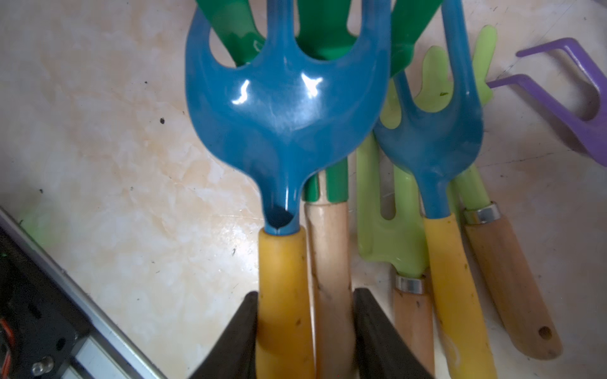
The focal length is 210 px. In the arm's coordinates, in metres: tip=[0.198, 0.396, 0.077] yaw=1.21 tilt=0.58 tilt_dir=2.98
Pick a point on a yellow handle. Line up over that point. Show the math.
Yellow handle: at (469, 354)
Spot straight below the gripper: (306, 307)
Offset right in the picture ~ 0.082 m
Offset up in the picture ~ -0.029 m
Picture right, in the arm's axes = (cos(yaw), sin(yaw)) = (cos(1.21), sin(1.21)) = (0.353, 0.936)
Picture up, in the arm's axes = (-sin(yaw), cos(yaw)) = (-0.936, 0.353)
Move = offset right * picture right + offset up * picture up = 0.082 * (0.353, 0.936) + (-0.029) * (-0.936, 0.353) = (0.056, 0.067) m
Goal = tip + move = (0.198, 0.396) + (0.056, 0.067) = (0.254, 0.463) m
Distance to move = sqrt(0.056**2 + 0.067**2) = 0.087 m
Already lined up (within 0.02 m)? 0.087 >= 0.02, so no
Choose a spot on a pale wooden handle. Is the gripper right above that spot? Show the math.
Pale wooden handle: at (500, 257)
Spot straight below the gripper: (306, 307)
Offset right in the picture ~ 0.115 m
Offset up in the picture ~ 0.016 m
Picture right, in the arm's axes = (cos(yaw), sin(yaw)) = (cos(1.21), sin(1.21)) = (0.353, 0.936)
Picture up, in the arm's axes = (-sin(yaw), cos(yaw)) = (-0.936, 0.353)
Move = offset right * picture right + offset up * picture up = 0.115 * (0.353, 0.936) + 0.016 * (-0.936, 0.353) = (0.026, 0.113) m
Goal = tip + move = (0.198, 0.396) + (0.026, 0.113) = (0.224, 0.509) m
Distance to move = sqrt(0.026**2 + 0.113**2) = 0.116 m
Lined up (within 0.02 m)? 0.116 >= 0.02, so no
